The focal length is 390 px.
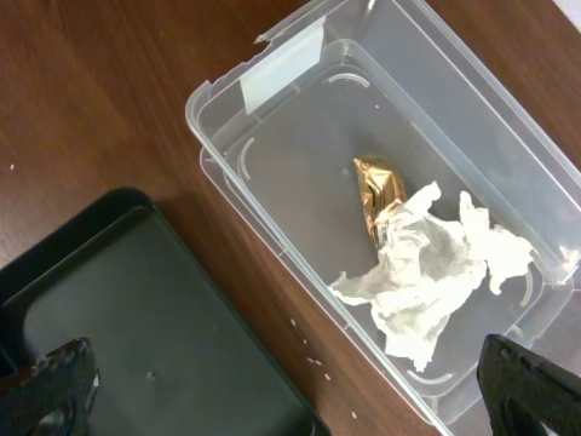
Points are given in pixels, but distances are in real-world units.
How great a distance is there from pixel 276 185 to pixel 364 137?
0.312 ft

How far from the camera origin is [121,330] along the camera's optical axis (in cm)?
33.2

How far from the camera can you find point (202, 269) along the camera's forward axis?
13.33 inches

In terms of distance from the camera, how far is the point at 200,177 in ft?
1.168

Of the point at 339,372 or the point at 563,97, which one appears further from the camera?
the point at 563,97

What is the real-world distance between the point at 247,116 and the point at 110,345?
228 mm

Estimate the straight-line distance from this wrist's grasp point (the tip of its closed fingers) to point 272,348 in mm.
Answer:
258

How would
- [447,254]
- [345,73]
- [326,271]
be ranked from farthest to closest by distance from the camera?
[345,73] > [326,271] > [447,254]

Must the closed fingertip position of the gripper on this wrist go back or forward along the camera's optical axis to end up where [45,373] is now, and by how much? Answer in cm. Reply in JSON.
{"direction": "back", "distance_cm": 1.9}

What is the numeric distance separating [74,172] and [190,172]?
0.103 metres

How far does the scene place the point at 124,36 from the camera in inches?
14.58

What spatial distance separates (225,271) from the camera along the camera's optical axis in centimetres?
34.6

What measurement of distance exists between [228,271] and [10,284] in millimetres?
175

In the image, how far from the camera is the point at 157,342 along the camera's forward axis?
0.333m

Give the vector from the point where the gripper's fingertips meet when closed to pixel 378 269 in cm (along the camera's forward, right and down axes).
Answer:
(21.4, 7.0, 0.6)

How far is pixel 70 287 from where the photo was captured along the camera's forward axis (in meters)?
0.334

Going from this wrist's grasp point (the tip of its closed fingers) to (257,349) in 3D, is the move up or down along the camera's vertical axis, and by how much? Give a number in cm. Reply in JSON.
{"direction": "down", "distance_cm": 7.8}

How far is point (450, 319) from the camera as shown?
1.147ft

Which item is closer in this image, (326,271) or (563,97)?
(326,271)

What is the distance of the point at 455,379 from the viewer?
343mm

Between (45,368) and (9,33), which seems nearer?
(45,368)

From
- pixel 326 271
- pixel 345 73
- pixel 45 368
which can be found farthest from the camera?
pixel 345 73

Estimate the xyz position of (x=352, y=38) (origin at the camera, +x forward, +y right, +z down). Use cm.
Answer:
(36.6, 5.8, -16.8)

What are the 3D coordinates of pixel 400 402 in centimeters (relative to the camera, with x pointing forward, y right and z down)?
(34.2, 9.6, 16.2)

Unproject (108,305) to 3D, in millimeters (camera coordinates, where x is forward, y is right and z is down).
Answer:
(334, -155, 75)

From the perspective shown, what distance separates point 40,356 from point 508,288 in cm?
41.3

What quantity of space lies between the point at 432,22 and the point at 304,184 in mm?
163
